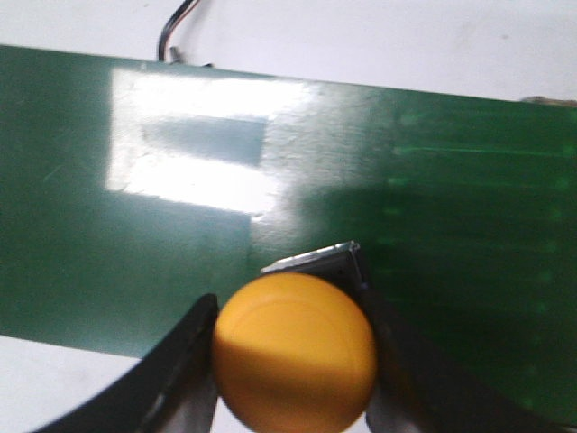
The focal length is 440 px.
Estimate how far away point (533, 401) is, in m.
0.209
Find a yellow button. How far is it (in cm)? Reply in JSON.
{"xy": [295, 353], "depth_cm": 9.2}
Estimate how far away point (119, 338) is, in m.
0.228
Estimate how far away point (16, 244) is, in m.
0.233
